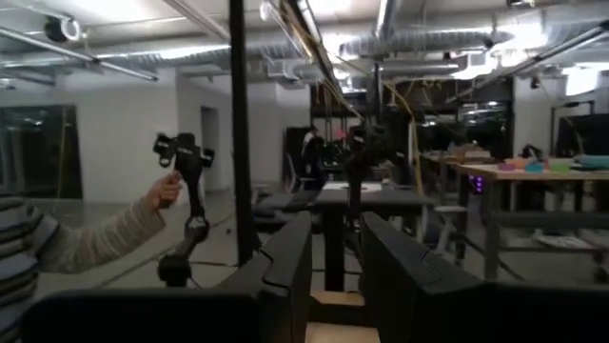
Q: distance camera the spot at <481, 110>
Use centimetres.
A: 563.8 cm
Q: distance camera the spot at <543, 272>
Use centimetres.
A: 284.2 cm
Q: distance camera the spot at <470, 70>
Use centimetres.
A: 531.9 cm
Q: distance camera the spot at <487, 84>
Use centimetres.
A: 563.8 cm
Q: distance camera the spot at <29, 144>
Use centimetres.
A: 561.6 cm
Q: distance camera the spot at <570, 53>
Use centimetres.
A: 451.1 cm
